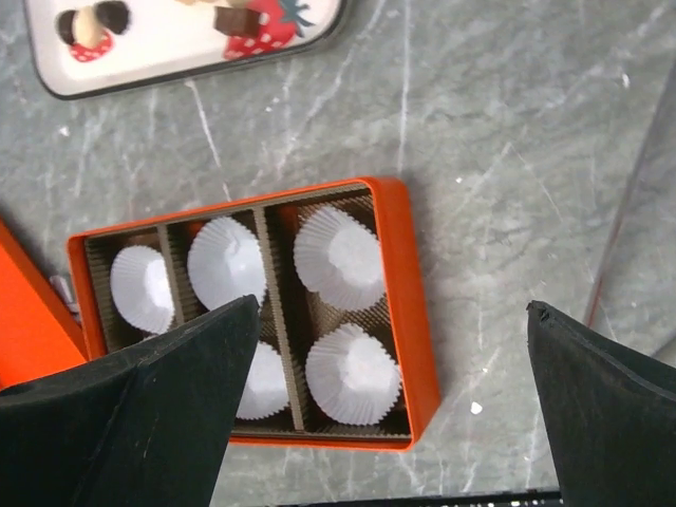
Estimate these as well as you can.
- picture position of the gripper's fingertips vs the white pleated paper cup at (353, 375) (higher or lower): higher
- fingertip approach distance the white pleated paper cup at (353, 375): 3 in
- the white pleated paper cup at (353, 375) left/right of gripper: left
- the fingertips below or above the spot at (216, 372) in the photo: above
